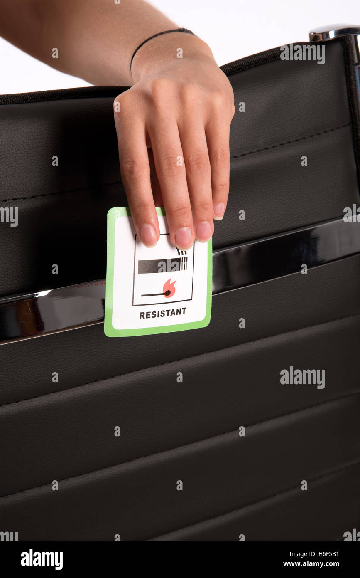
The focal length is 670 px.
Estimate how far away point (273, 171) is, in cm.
54.0
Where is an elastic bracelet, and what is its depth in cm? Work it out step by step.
Pixel: (160, 34)
Endpoints: (131, 56), (187, 28)
Span in pixels = sqrt((187 - 131)^2 + (56 - 28)^2) = 63 px
Actual span ≈ 5.0 cm
Distance = focal length * actual span / span in pixels = 670 * 5.0 / 63 = 53.2 cm
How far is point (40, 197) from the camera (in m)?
0.47
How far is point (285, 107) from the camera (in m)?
0.53
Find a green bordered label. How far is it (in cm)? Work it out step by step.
Pixel: (154, 281)
Endpoints: (108, 213), (192, 328)
Span in pixels = sqrt((192 - 108)^2 + (328 - 213)^2) = 142 px
Actual span ≈ 10.2 cm
Distance = focal length * actual span / span in pixels = 670 * 10.2 / 142 = 48.1 cm
